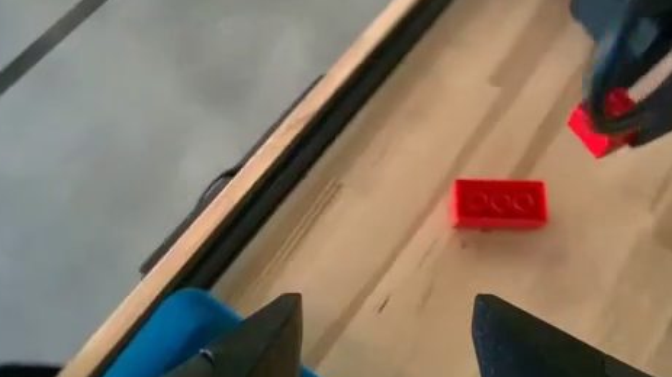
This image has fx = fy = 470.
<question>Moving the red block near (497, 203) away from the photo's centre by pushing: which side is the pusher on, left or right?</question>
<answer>left</answer>
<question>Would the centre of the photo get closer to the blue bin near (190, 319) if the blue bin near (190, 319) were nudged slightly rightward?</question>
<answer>yes</answer>
